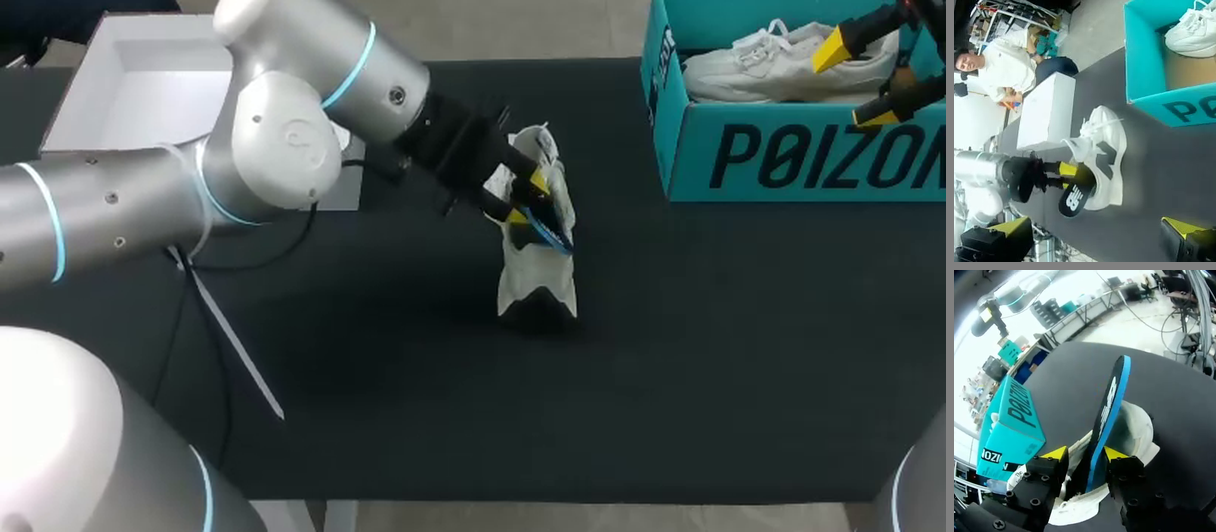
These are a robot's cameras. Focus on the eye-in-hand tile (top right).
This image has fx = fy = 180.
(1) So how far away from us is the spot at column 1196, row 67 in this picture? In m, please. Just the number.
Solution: 0.334
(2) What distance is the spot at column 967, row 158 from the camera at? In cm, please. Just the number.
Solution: 44.0
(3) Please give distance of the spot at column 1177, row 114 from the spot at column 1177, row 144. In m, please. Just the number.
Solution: 0.090
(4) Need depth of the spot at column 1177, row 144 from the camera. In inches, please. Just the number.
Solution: 13.9
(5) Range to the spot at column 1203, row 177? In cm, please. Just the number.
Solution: 29.1
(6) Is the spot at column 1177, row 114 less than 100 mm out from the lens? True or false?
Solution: false
